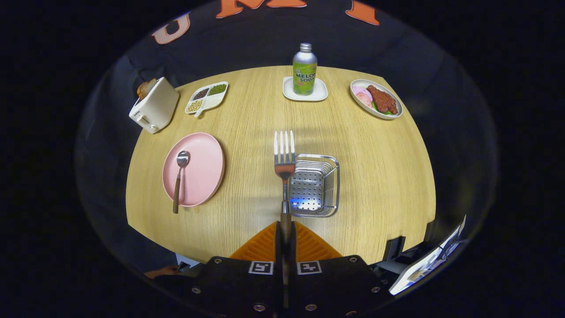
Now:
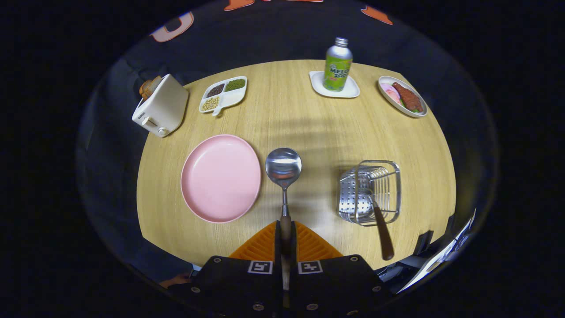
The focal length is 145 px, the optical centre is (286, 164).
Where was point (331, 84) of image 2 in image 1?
[298, 88]
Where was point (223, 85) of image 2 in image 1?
[208, 90]
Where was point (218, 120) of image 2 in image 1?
[199, 120]
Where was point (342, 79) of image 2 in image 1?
[309, 83]
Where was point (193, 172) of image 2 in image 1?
[172, 164]
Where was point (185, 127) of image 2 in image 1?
[172, 125]
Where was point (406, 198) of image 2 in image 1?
[367, 198]
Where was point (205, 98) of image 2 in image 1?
[192, 101]
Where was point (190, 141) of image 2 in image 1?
[174, 139]
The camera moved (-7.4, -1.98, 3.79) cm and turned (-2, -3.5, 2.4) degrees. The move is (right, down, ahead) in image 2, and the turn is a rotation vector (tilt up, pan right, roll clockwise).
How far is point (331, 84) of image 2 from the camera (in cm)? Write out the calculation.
In image 1: (298, 88)
Lens distortion: too large to triangulate
Depth ≈ 33.1 cm
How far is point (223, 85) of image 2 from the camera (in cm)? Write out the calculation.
In image 1: (208, 90)
Lens distortion: too large to triangulate
Depth ≈ 40.7 cm
